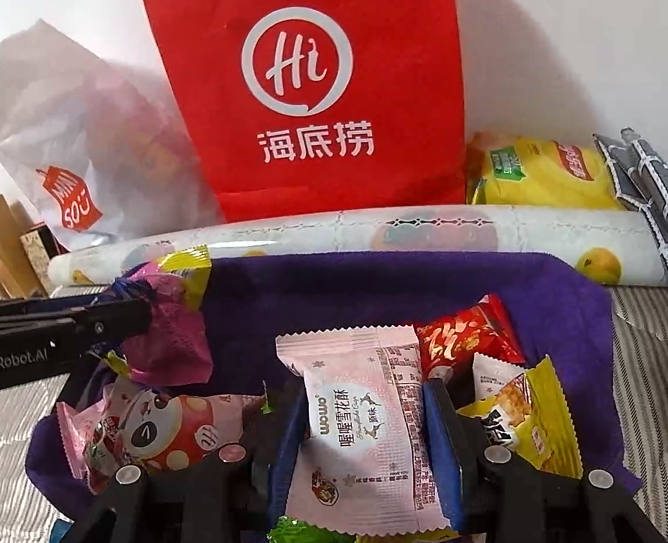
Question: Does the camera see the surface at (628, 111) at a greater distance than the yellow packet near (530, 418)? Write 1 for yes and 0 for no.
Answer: 1

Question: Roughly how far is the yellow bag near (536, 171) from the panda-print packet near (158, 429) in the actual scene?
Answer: Roughly 309 millimeters

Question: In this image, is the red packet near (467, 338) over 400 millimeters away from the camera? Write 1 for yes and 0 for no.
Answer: 0

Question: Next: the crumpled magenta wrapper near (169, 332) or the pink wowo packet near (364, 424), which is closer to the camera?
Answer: The pink wowo packet

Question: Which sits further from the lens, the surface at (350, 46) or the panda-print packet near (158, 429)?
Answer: The surface at (350, 46)

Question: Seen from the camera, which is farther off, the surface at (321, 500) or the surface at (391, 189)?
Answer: The surface at (391, 189)

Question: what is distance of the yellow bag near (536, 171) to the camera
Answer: Roughly 248 millimeters

